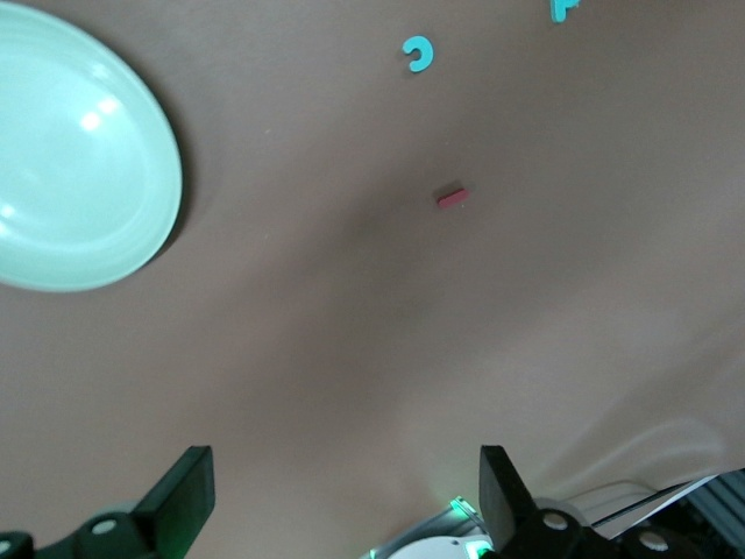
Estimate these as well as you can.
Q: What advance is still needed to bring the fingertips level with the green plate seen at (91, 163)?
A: Something like 19.1 centimetres.
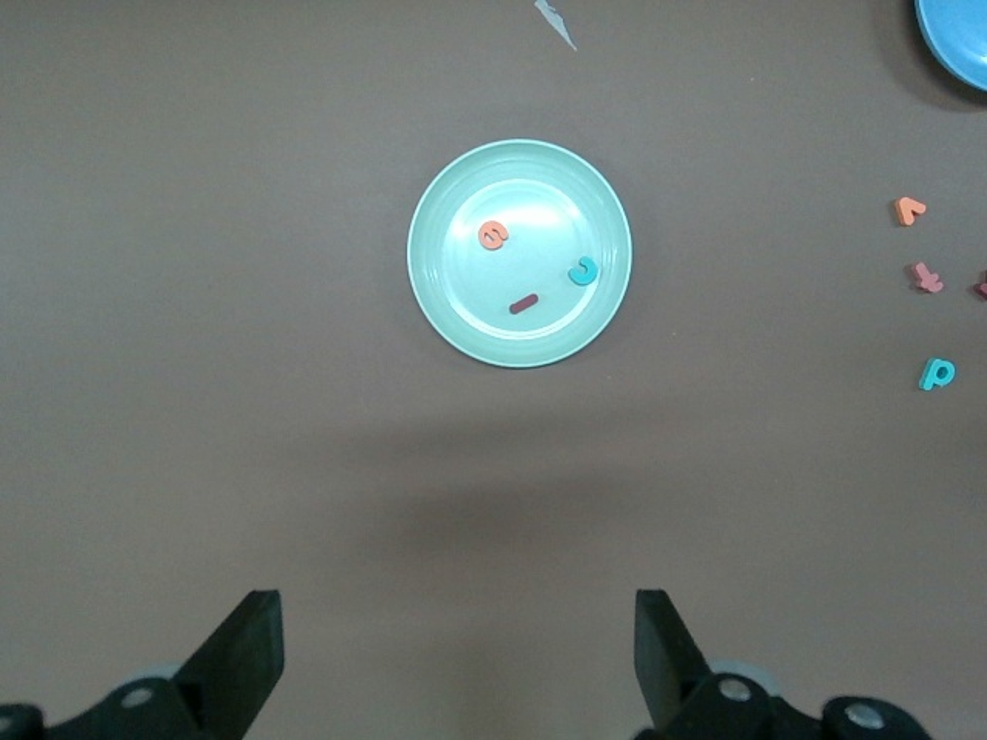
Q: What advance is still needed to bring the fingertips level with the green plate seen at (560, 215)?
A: Something like 39.3 centimetres.
